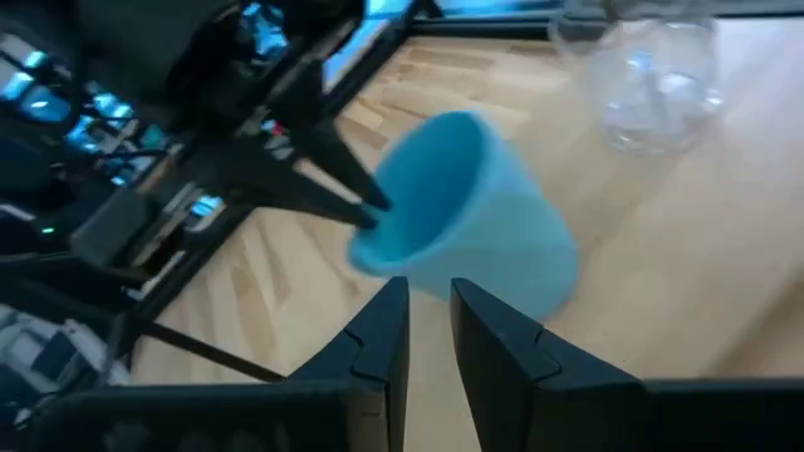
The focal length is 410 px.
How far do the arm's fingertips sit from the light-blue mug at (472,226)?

Close to 2.9 in.

